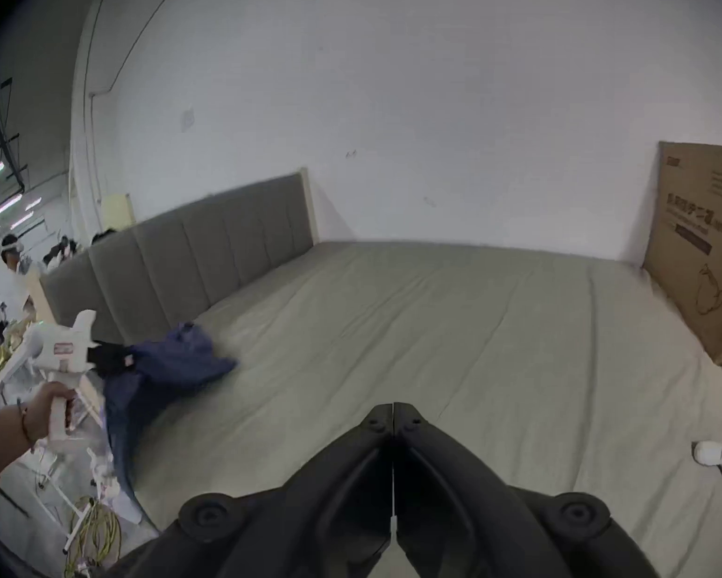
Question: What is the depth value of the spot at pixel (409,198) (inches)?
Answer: ~40.8 in

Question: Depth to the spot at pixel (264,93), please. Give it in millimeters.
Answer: ~1107 mm

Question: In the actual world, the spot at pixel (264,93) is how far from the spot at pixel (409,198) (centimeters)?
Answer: ~98.4 cm

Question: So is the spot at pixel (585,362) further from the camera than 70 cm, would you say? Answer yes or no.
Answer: no

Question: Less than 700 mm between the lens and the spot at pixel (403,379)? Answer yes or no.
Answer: yes

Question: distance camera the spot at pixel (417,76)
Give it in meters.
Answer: ~0.779 m

